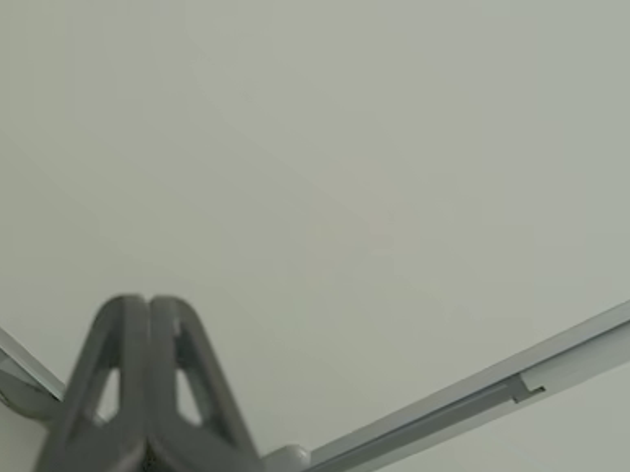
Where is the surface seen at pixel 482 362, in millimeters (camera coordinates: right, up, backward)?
(180, -138, -907)

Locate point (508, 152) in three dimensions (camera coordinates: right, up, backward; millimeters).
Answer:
(173, 76, -770)

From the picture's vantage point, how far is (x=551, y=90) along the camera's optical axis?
743mm

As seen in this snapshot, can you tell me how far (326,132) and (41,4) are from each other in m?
0.27

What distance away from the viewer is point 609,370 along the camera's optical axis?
926mm

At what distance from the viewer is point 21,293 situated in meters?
0.79

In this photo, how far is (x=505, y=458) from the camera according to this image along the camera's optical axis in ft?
3.24

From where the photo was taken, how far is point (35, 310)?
80.3 centimetres

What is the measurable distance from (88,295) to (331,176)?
0.28 meters

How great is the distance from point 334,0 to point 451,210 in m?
0.24

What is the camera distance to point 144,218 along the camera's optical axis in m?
0.76

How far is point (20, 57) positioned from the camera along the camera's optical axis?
2.175 ft

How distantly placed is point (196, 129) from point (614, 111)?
0.37m

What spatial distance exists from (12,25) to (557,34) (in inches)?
18.06

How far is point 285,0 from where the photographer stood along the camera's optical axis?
2.199ft

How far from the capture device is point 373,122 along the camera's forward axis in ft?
2.42

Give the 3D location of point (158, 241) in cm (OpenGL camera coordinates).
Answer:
(-15.3, -0.6, -77.7)

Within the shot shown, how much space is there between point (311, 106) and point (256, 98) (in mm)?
50
